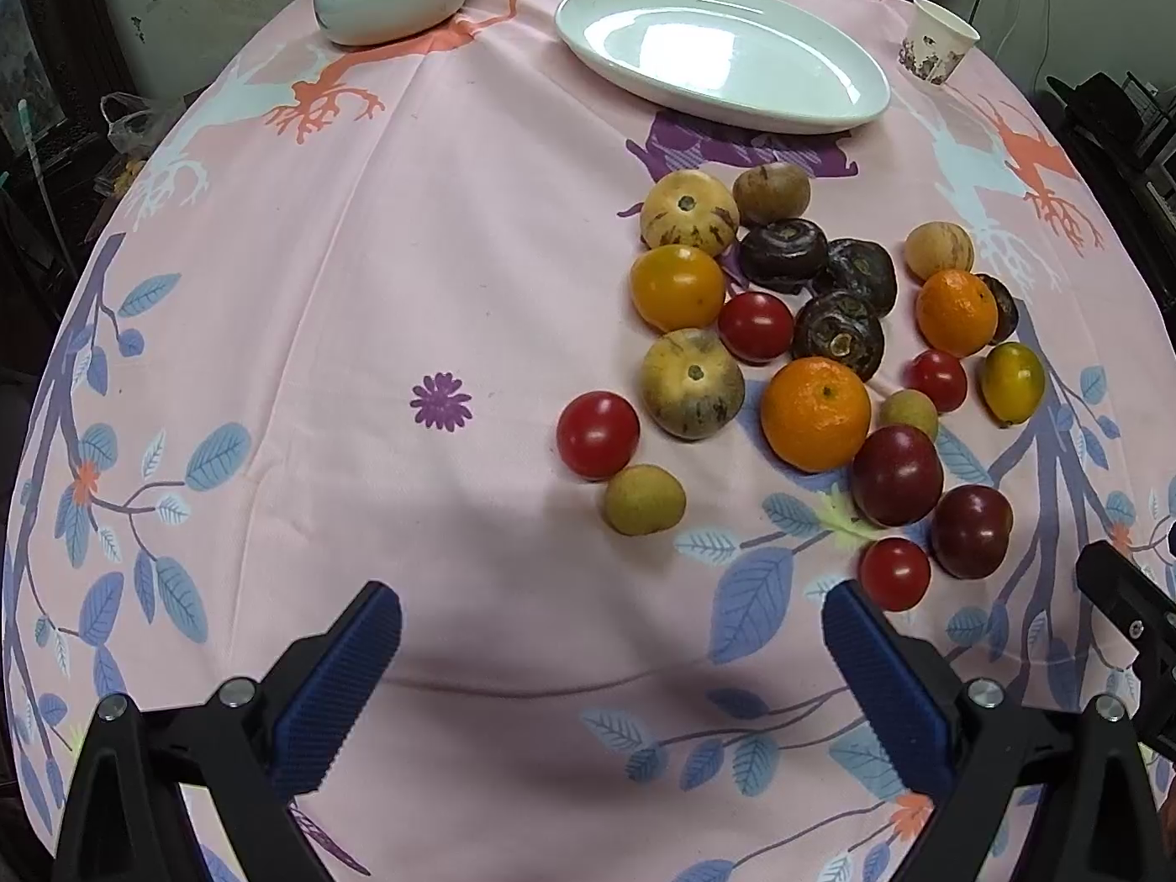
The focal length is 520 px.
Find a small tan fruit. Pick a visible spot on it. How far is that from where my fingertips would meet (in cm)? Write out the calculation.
Where the fingertips would meet: at (609, 572), depth: about 13.1 cm
Small tan fruit: at (645, 499), depth: about 17.7 cm
Ahead = object depth - fingertip depth = 17.7 - 13.1 = 4.6 cm
Right of the fingertips: about 1.2 cm
Down from the fingertips: about -1.3 cm
Straight-line distance = sqrt(ahead^2 + right^2 + down^2) = sqrt(4.6^2 + 1.2^2 + (-1.3)^2) = 4.9 cm
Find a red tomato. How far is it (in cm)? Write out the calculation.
Location: (598, 428)
Edges: (598, 391), (598, 479)
Apparent span = 479 - 391 = 88 px
True span: about 3.1 cm
Depth = focal length * true span / apparent span = 520 * 3.1 / 88 = 18.3 cm
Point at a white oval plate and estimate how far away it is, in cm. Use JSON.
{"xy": [701, 48], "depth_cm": 31.8}
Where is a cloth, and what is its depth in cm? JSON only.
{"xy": [612, 769], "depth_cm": 15.7}
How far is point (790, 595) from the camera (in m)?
0.185
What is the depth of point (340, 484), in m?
0.186
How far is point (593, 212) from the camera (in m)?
0.246
